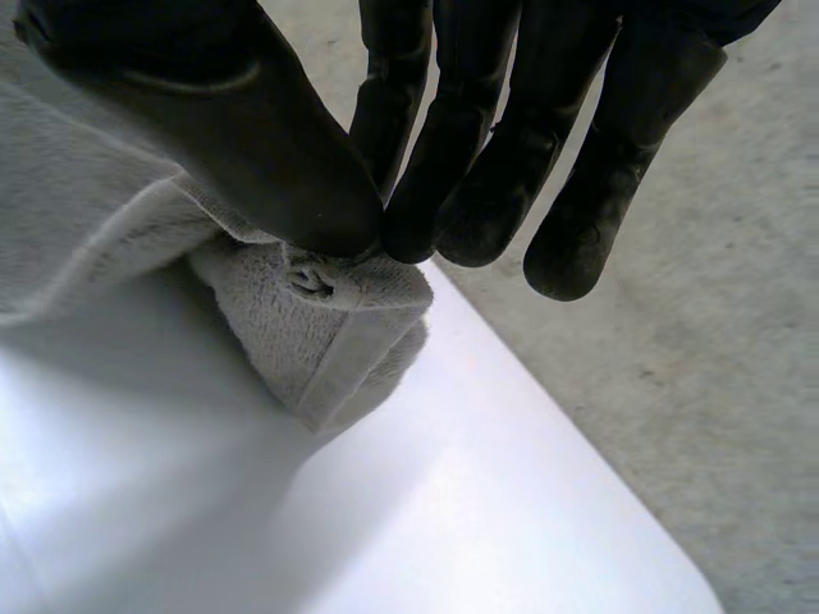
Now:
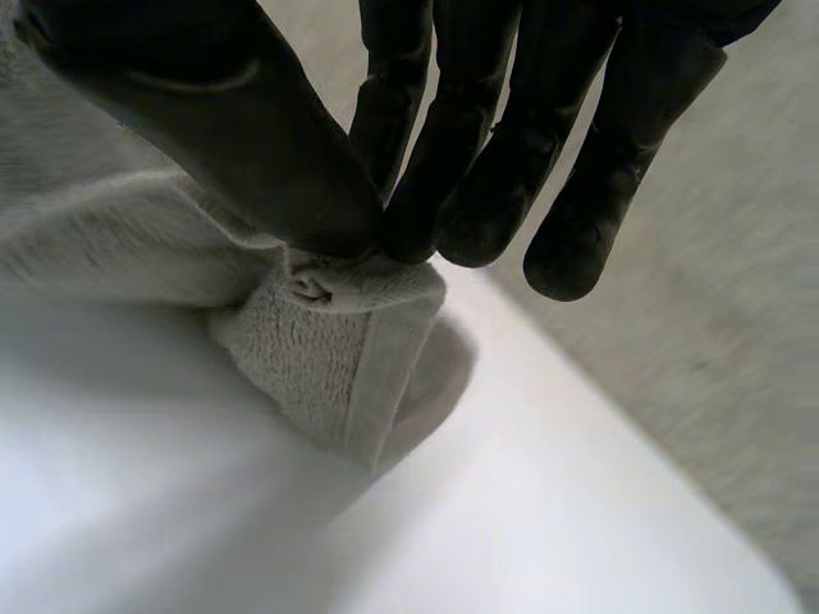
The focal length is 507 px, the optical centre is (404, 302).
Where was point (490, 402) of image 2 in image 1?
[437, 396]
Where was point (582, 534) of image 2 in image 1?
[517, 529]
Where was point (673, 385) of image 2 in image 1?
[618, 392]
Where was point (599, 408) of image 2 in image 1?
[546, 410]
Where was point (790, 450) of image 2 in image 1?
[721, 460]
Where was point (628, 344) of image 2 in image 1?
[578, 350]
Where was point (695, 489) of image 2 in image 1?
[632, 494]
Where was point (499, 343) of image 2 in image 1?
[452, 340]
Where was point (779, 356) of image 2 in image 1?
[718, 369]
